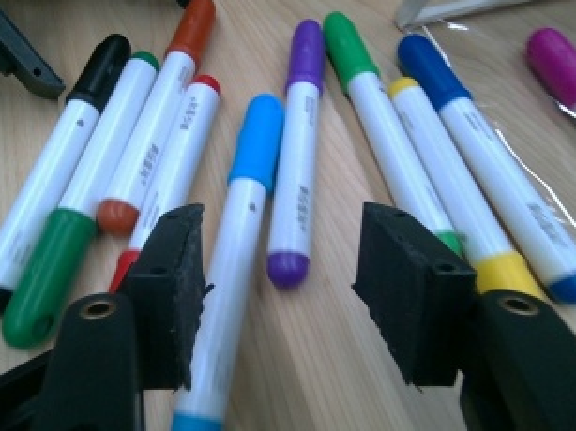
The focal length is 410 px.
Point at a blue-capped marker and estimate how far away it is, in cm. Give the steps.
Pixel: (558, 261)
Endpoints: (478, 183), (513, 158)
Size in the image = sqrt((513 - 478)^2 + (183 - 158)^2) = 43 px
Physical size: about 1.6 cm
Depth = focal length * physical size / size in the image = 410 * 1.6 / 43 = 15.3 cm
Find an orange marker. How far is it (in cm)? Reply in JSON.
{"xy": [119, 208], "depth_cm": 14.7}
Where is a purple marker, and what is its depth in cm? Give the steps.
Pixel: (293, 201)
Endpoints: (282, 153), (313, 155)
Size in the image = sqrt((313 - 282)^2 + (155 - 153)^2) = 31 px
Physical size: about 1.2 cm
Depth = focal length * physical size / size in the image = 410 * 1.2 / 31 = 15.9 cm
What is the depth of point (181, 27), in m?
0.20
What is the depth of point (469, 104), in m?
0.17
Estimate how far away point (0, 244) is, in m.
0.14
